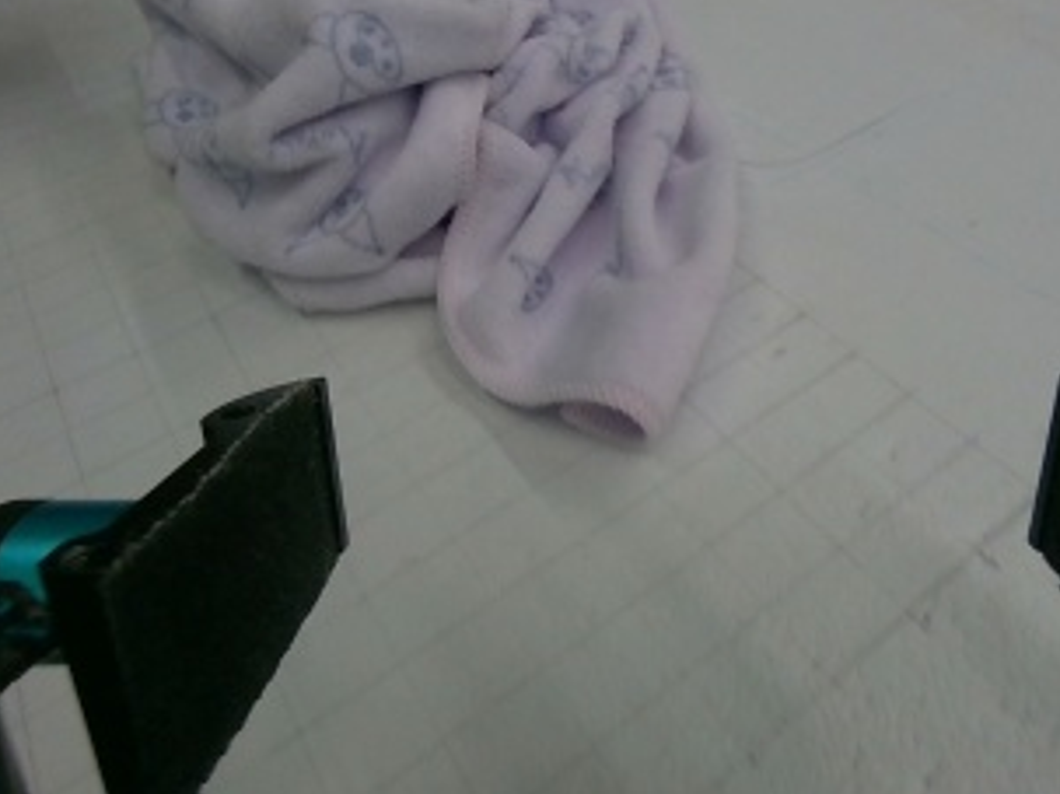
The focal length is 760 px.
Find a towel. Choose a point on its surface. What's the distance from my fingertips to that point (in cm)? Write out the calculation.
Where the fingertips would meet: at (664, 421), depth: about 11.2 cm
Towel: at (432, 124), depth: about 21.7 cm
Ahead = object depth - fingertip depth = 21.7 - 11.2 = 10.5 cm
Right of the fingertips: about -5.8 cm
Down from the fingertips: about -7.9 cm
Distance = sqrt(ahead^2 + right^2 + down^2) = sqrt(10.5^2 + (-5.8)^2 + (-7.9)^2) = 14.4 cm
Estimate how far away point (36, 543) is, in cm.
7.0
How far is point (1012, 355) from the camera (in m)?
0.21
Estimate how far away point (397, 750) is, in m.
0.15
